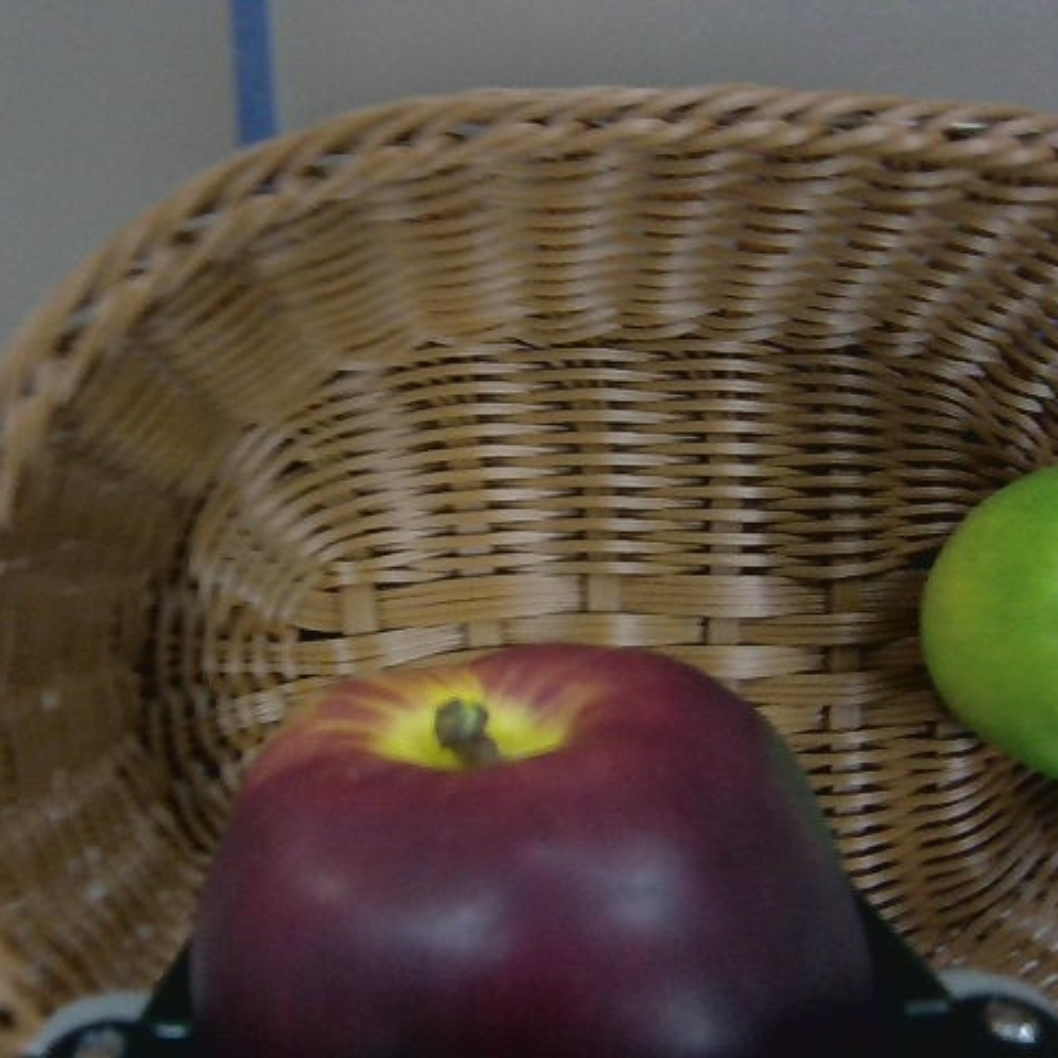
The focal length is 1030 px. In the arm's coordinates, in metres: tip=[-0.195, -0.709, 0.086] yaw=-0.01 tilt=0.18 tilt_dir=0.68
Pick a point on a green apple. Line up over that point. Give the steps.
Green apple: pixel (1034, 607)
Where the gripper would land: (455, 778)
Error right in the image ≈ 0.112 m
Error up in the image ≈ 0.039 m
Image right, in the arm's axes = (cos(yaw), sin(yaw)) = (cos(-0.01), sin(-0.01)) = (1.000, -0.010)
Image up, in the arm's axes = (-sin(yaw), cos(yaw)) = (0.010, 1.000)
Move = error right · image right + error up · image up = 0.112 · (1.000, -0.010) + 0.039 · (0.010, 1.000) = (0.112, 0.038) m
New position = tip + move = (-0.195, -0.709) + (0.112, 0.038) = (-0.083, -0.671) m
Distance to move = √(0.112² + 0.038²) = 0.118 m
Lined up before the move (within 0.02 m)? 0.118 ≥ 0.02, so no
